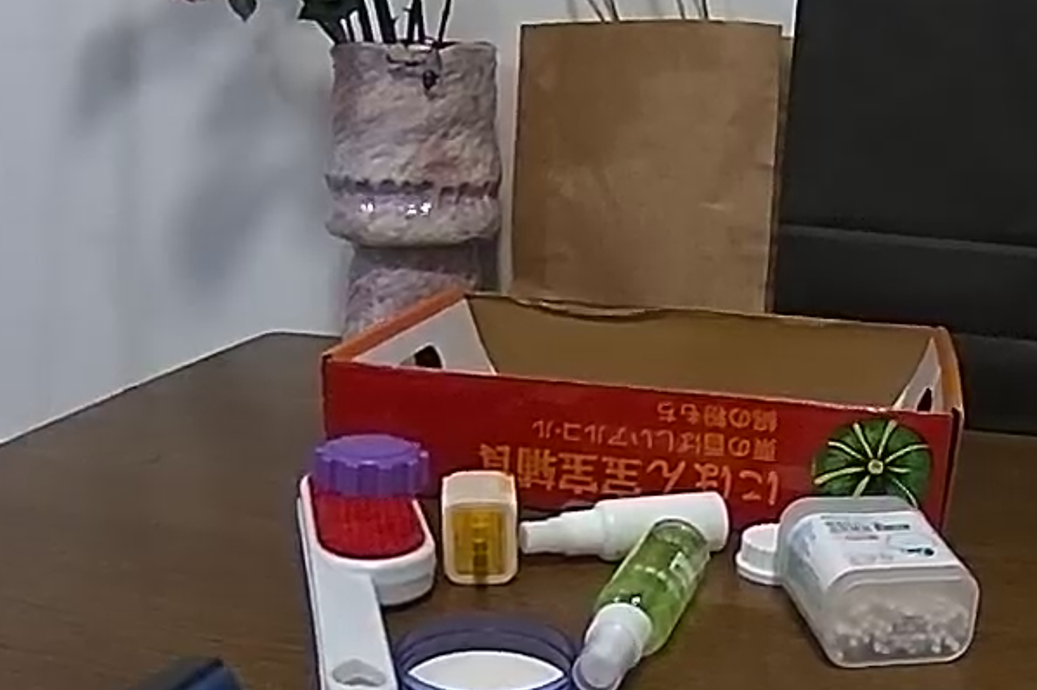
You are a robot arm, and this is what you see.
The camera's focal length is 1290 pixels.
Would a robot that picked up the white container @ (874, 581) and carried it to the black paper bag @ (971, 111) need to move it farther from the camera or closer to the camera?
Options: farther | closer
farther
In the picture, would the black paper bag @ (971, 111) be moved right or left to get to the brown paper bag @ (644, 127)?
Options: left | right
left
Taking the white container @ (874, 581) as the reference point, is the red cardboard box @ (585, 401) to the right or to the left in the picture?
Options: right | left
left
if the fingers only open to 3.5cm, is the white container @ (874, 581) narrow enough for them?
Options: Yes | No
No
To land on the white container @ (874, 581), should the brown paper bag @ (644, 127) move up or down on screen?
Options: up | down
down
In the camera image, is the brown paper bag @ (644, 127) up or down from the red cardboard box @ (585, 401)?
Options: down | up
up
